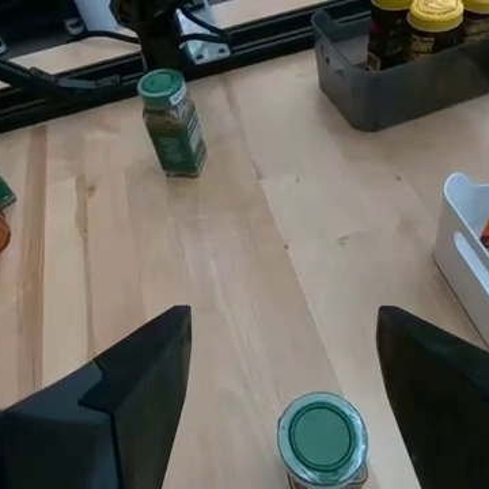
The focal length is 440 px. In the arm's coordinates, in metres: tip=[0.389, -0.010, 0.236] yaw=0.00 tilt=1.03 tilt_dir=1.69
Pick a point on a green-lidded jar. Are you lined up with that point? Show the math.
Green-lidded jar: at (319, 427)
Where the gripper would land if lowered straight down: (316, 449)
Gap right in the picture ≈ 0.003 m
Gap up in the picture ≈ 0.011 m
Picture right, in the arm's axes = (cos(yaw), sin(yaw)) = (cos(0.00), sin(0.00)) = (1.000, 0.000)
Picture up, in the arm's axes = (-sin(yaw), cos(yaw)) = (0.000, 1.000)
Move = gap right · picture right + gap up · picture up = 0.003 · (1.000, 0.000) + 0.011 · (0.000, 1.000) = (0.003, 0.011) m
New position = tip + move = (0.389, -0.010) + (0.003, 0.011) = (0.392, 0.001) m
Length of the move = √(0.003² + 0.011²) = 0.011 m
Lined up (within 0.02 m)? 0.011 < 0.02, so yes
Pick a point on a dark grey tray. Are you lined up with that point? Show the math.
Dark grey tray: at (386, 97)
Where the gripper would land if lowered straight down: (316, 449)
Gap right in the picture ≈ 0.101 m
Gap up in the picture ≈ 0.341 m
Picture right, in the arm's axes = (cos(yaw), sin(yaw)) = (cos(0.00), sin(0.00)) = (1.000, 0.000)
Picture up, in the arm's axes = (-sin(yaw), cos(yaw)) = (0.000, 1.000)
Move = gap right · picture right + gap up · picture up = 0.101 · (1.000, 0.000) + 0.341 · (0.000, 1.000) = (0.101, 0.341) m
New position = tip + move = (0.389, -0.010) + (0.101, 0.341) = (0.490, 0.331) m
Length of the move = √(0.101² + 0.341²) = 0.356 m
Lined up (within 0.02 m)? 0.356 ≥ 0.02, so no
